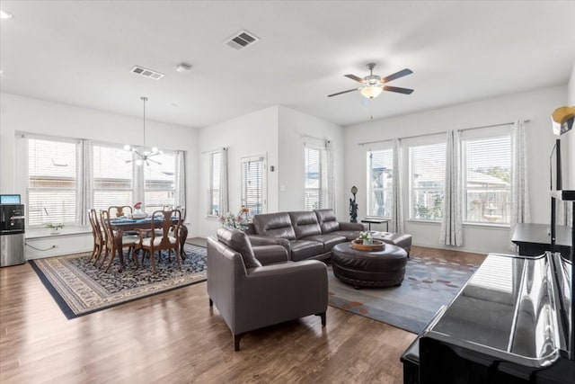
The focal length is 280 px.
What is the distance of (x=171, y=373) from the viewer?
6.28 feet

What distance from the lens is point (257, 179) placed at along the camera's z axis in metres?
6.09

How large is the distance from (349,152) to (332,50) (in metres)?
4.15

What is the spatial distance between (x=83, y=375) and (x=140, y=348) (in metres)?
0.39

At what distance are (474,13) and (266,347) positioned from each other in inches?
147

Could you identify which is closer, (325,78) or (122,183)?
(325,78)

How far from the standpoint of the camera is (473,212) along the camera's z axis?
5.63 metres

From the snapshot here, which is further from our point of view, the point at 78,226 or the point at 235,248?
the point at 78,226

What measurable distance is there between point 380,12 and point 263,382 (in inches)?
134

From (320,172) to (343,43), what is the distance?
11.9 ft

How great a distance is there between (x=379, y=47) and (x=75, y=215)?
6.51 m

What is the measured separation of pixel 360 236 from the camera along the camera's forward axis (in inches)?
155

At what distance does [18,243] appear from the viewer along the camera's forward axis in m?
4.80

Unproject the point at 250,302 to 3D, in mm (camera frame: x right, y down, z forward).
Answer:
(-298, 885, 2209)

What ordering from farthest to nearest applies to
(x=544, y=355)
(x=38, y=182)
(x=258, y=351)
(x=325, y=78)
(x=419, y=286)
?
(x=38, y=182), (x=325, y=78), (x=419, y=286), (x=258, y=351), (x=544, y=355)

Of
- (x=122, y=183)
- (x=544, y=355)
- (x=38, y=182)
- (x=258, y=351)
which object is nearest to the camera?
(x=544, y=355)

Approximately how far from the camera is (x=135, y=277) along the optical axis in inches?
157

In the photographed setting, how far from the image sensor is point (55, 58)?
3.64 m

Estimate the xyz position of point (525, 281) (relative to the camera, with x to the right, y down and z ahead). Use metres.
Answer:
(1.16, 0.44, 1.35)

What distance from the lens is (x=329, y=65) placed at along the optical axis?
3926 mm

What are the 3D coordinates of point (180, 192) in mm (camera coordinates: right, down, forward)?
(-2850, 0, 7324)

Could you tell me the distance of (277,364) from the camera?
2004 mm

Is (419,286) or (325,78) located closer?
(419,286)
